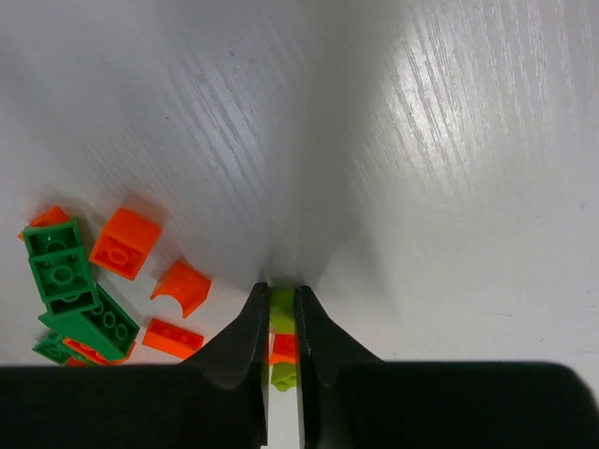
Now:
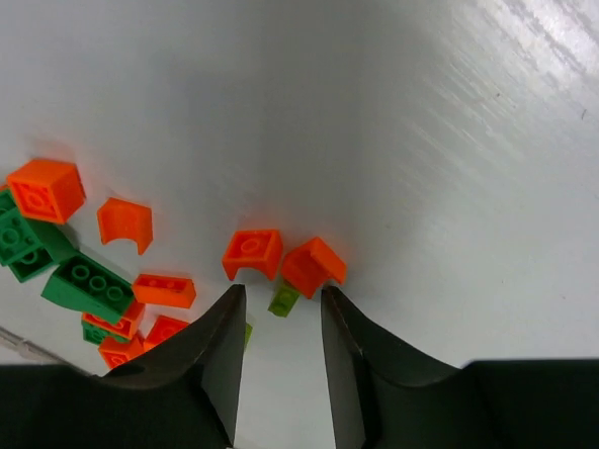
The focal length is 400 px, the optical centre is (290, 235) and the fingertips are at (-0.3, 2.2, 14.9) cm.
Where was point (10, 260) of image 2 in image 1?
[54, 297]
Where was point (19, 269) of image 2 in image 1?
[53, 305]
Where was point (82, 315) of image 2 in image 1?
[64, 339]
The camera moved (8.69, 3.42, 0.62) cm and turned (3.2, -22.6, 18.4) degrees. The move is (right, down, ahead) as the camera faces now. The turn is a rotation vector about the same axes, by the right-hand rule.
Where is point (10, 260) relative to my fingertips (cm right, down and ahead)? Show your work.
In image 1: (54, 297)
Lens distortion: small
With the camera's turn undone = (54, 297) rotated by (-3.2, 22.6, -18.4) degrees = (260, 351)
Shift in x = 260 − 10 = 250 px
Pixels from centre = 260 − 290 = -30 px
Depth = (focal length × move right − pixels from centre × move ahead) ÷ shift = (400 × 8.69 − (-30) × 0.62) ÷ 250 = (3476 − (-18.6)) ÷ 250 = 3494.6 ÷ 250 = 14.0 cm
Right of the camera ≈ -10.0 cm
Down from the camera ≈ 0.9 cm
Offset = (right, down, depth) − fingertips = (-10.0, 0.9, 14.0) − (-0.3, 2.2, 14.9) = (-9.7, -1.3, -0.9) cm
Is that point where the fingertips would close? no
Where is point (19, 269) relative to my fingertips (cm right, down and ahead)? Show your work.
In image 1: (53, 305)
Lens distortion: small
With the camera's turn undone = (53, 305) rotated by (-3.2, 22.6, -18.4) degrees = (262, 358)
Shift in x = 262 − 19 = 243 px
Pixels from centre = 262 − 290 = -28 px
Depth = (focal length × move right − pixels from centre × move ahead) ÷ shift = (400 × 8.69 − (-28) × 0.62) ÷ 243 = (3476 − (-17.36)) ÷ 243 = 3493.36 ÷ 243 = 14.4 cm
Right of the camera = (x − centre x) × depth ÷ focal length = (19 − 290) × 14.4 ÷ 400 = -9.8 cm
Down from the camera = (y − centre y) × depth ÷ focal length = (269 − 235) × 14.4 ÷ 400 = 1.2 cm
Offset = (right, down, depth) − fingertips = (-9.8, 1.2, 14.4) − (-0.3, 2.2, 14.9) = (-9.5, -1.0, -0.5) cm
Is that point where the fingertips would close? no
